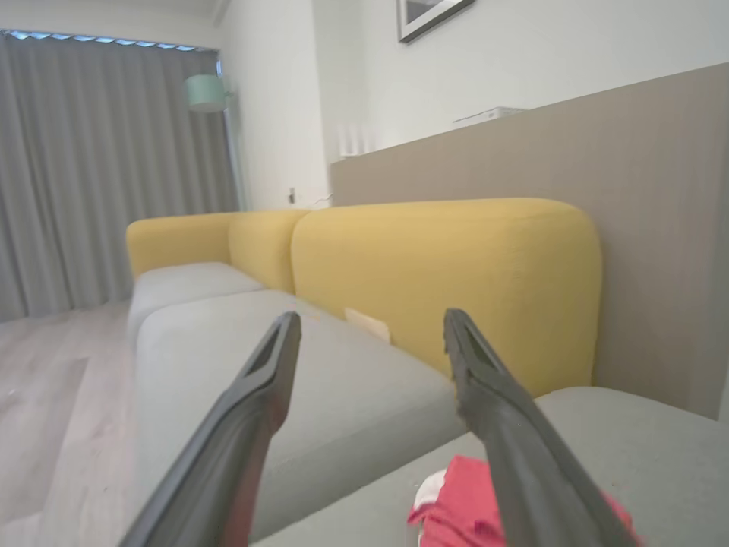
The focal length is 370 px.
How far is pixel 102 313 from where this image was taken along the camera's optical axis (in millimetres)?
2752

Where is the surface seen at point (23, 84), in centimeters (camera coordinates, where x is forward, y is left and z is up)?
(265.9, 248.0, 138.0)

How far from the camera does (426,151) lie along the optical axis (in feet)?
4.084

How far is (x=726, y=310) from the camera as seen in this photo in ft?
2.397

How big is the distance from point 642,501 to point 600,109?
743mm

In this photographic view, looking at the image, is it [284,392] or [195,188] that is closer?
[284,392]

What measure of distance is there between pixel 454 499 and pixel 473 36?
58.78 inches

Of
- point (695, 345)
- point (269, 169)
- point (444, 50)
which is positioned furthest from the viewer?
point (269, 169)

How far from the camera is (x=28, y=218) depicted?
2739 millimetres

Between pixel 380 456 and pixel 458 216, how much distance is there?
499 mm

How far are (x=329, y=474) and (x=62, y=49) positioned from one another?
3.709 m

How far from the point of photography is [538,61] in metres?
1.142

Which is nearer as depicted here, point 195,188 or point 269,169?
point 269,169

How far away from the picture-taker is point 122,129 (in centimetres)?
302.0

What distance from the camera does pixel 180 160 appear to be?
3270 mm

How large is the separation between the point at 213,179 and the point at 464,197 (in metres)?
2.914

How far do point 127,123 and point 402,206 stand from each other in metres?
3.019

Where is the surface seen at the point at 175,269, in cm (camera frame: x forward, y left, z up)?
(231.4, 117.7, 2.5)

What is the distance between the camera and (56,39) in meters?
2.740

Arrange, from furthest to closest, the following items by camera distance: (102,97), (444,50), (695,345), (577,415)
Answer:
(102,97), (444,50), (695,345), (577,415)

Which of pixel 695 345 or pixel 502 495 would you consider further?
pixel 695 345

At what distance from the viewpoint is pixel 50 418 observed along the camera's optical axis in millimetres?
1292

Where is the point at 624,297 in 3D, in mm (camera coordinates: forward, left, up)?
(771, -554, -51)
